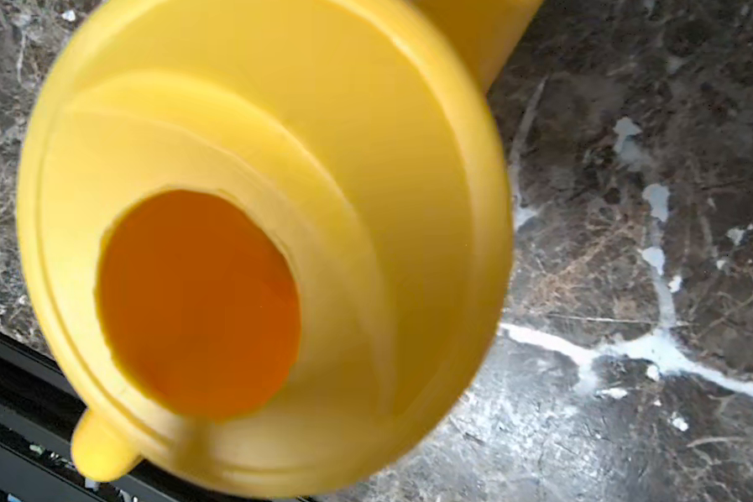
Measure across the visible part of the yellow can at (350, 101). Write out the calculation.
Actual span ≈ 7.5 cm
Edges: (88, 19), (502, 149)
Span in the image = √((502 − 88)² + (149 − 19)²) = 434 px
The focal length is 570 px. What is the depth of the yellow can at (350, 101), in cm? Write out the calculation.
Distance = focal length × actual span ÷ span in the image = 570 × 7.5 ÷ 434 = 9.9 cm
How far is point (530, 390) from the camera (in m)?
0.215
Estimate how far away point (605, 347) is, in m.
0.208
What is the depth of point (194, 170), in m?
0.097
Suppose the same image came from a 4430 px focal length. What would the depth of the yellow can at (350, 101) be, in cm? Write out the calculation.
Distance = focal length × actual span ÷ span in the image = 4430 × 7.5 ÷ 434 = 76.6 cm
